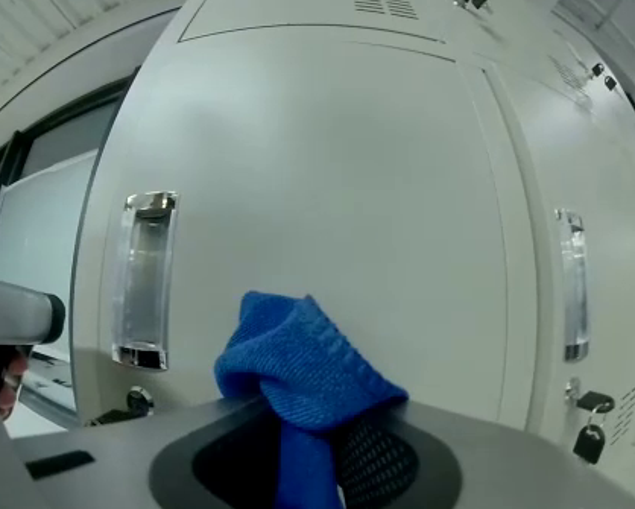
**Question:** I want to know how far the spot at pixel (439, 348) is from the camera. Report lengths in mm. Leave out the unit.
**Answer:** 114

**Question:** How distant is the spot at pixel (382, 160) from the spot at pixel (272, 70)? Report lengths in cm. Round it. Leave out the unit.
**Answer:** 11

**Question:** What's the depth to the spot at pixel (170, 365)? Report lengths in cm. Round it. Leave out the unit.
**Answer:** 11

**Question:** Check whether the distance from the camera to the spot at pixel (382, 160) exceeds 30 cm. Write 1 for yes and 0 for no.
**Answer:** 0

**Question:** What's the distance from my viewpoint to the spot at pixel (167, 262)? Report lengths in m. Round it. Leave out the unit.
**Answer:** 0.12

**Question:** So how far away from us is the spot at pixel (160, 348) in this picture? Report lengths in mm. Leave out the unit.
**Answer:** 108

